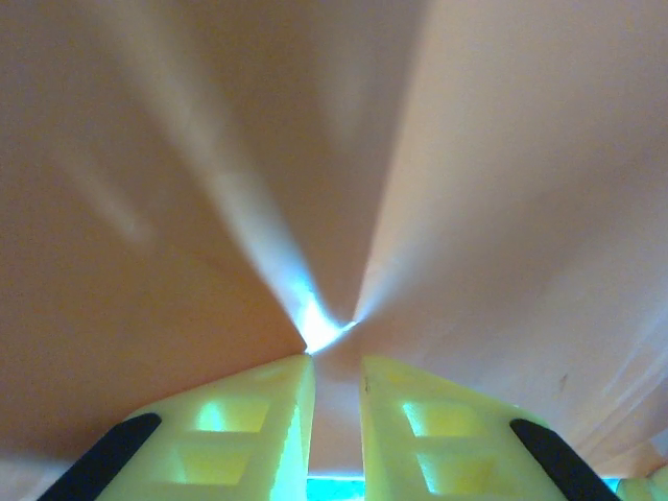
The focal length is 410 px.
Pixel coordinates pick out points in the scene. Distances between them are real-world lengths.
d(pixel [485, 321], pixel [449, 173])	44 mm.
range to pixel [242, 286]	74 mm.
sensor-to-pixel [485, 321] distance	103 mm.
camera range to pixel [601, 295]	119 mm.
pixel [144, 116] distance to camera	57 mm.
